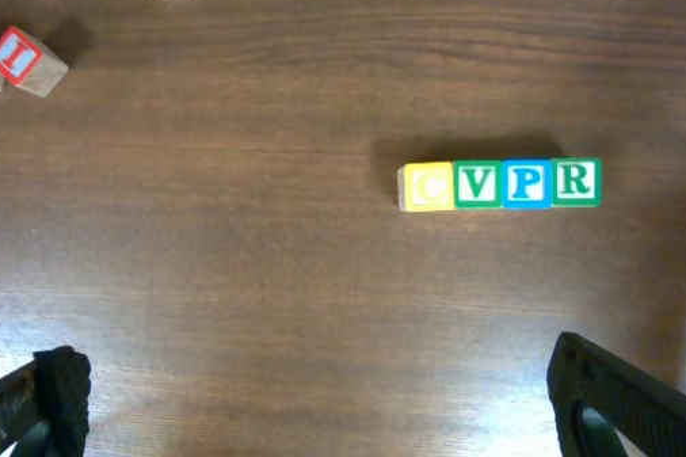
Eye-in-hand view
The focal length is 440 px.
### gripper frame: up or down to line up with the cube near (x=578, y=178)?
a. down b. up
a

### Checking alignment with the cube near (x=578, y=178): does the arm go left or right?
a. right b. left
a

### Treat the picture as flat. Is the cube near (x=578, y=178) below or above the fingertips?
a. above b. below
a

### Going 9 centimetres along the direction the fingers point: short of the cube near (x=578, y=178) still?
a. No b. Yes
b

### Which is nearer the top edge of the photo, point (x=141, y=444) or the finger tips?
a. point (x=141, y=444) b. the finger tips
b

